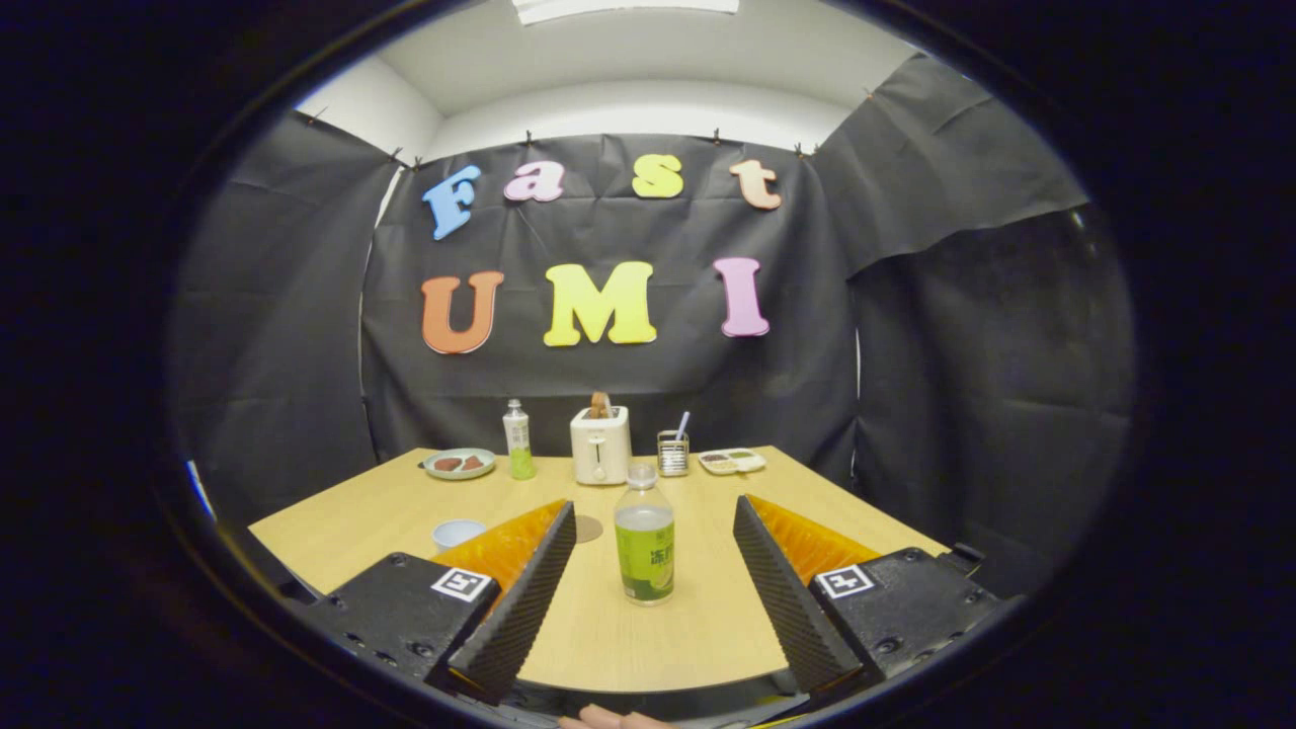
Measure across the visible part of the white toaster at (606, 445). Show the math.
True size ≈ 12.5 cm
Edges: (572, 448), (630, 444)
Apparent size = √((630 - 572)² + (448 - 444)²) = 58 px
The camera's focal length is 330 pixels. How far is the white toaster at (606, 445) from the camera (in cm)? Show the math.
Distance = focal length × true size / apparent size = 330 × 12.5 / 58 = 71.1 cm
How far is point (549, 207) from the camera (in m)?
0.947
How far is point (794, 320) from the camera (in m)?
1.022
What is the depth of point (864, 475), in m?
0.946
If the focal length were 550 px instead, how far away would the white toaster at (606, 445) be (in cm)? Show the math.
Distance = focal length × true size / apparent size = 550 × 12.5 / 58 = 118.5 cm
